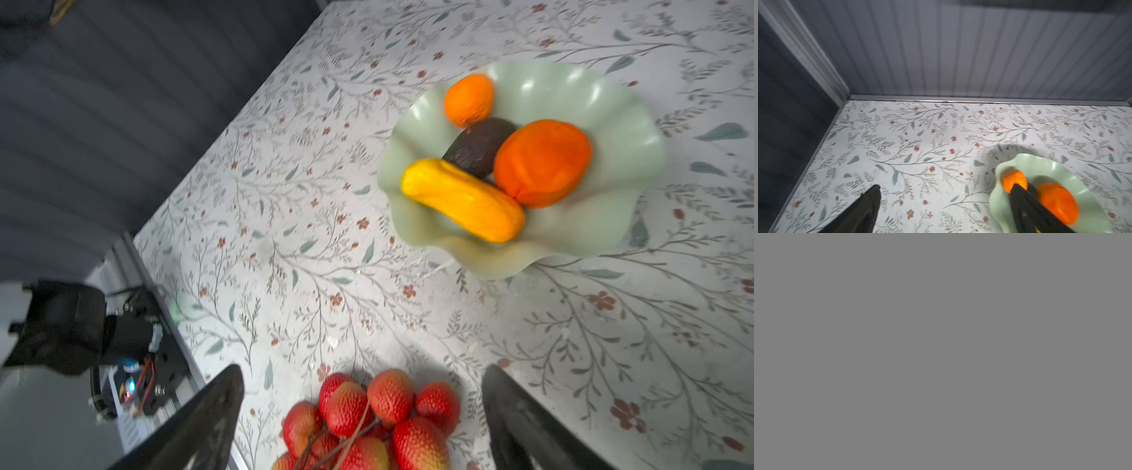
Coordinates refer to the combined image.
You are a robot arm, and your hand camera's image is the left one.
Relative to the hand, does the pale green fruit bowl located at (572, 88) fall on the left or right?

Right, as far as I can tell.

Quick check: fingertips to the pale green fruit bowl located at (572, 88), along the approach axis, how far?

Roughly 218 millimeters.

